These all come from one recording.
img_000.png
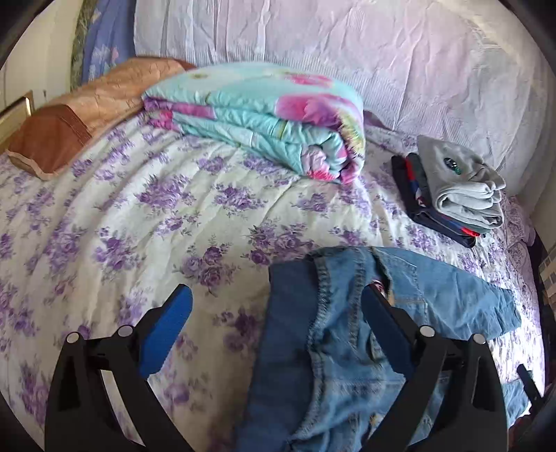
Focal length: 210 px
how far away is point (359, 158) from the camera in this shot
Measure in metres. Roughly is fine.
0.30 metres
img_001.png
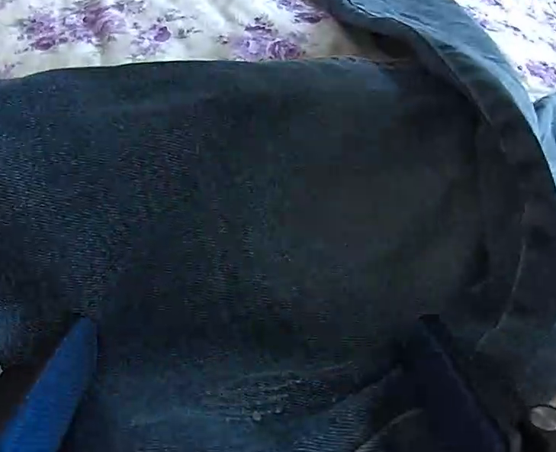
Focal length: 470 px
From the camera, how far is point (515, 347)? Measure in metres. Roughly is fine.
0.12 metres
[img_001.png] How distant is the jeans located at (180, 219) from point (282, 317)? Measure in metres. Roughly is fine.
0.03 metres
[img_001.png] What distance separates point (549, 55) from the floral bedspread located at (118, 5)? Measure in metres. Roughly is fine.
0.35 metres
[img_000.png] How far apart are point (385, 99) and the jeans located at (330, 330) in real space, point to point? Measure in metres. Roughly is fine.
0.70 metres
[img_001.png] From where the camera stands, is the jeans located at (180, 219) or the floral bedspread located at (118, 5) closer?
The jeans
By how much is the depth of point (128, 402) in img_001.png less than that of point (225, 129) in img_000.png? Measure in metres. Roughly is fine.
0.23 metres
